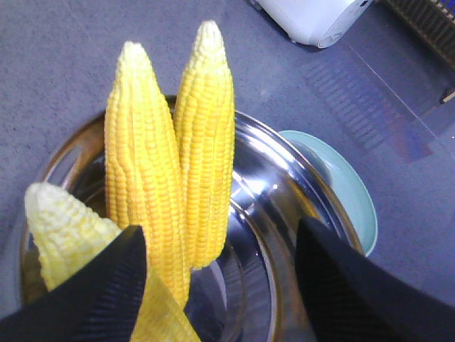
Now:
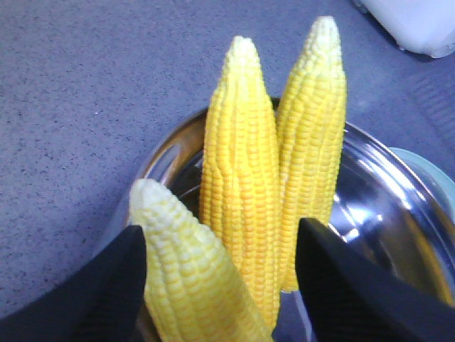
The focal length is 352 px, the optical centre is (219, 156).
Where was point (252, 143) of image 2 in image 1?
[150, 139]
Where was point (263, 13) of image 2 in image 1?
[163, 12]
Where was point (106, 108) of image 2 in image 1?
[1, 117]
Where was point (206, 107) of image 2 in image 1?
[104, 110]
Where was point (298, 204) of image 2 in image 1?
[200, 189]
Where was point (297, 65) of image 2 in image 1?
[188, 65]
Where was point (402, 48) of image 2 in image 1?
[293, 40]
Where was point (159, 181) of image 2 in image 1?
[60, 183]
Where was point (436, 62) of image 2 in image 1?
[323, 51]
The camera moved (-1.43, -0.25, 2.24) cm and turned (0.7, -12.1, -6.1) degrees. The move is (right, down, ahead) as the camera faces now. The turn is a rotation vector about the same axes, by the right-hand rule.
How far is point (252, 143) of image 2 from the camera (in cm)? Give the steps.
Match in image 1: (150, 139)
Lens distortion: small
Corrected for the turn = (150, 139) rotated by (-0.7, 12.1, 6.1) degrees = (227, 140)
Disparity in x = 227 - 252 = -25 px
Pixels from centre = 227 - 219 = 8 px
Depth = (focal length × move right - pixels from centre × move ahead) / disparity = (352 × (-1.43) - 8 × 2.24) / (-25) = (-503.36 - 17.92) / (-25) = -521.28 / (-25) = 20.9 cm
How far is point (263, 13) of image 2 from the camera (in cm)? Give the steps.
Match in image 1: (163, 12)
Lens distortion: small
Corrected for the turn = (163, 12) rotated by (-0.7, 12.1, 6.1) degrees = (253, 17)
Disparity in x = 253 - 263 = -10 px
Pixels from centre = 253 - 219 = 34 px
Depth = (focal length × move right - pixels from centre × move ahead) / disparity = (352 × (-1.43) - 34 × 2.24) / (-10) = (-503.36 - 76.16) / (-10) = -579.52 / (-10) = 58.0 cm
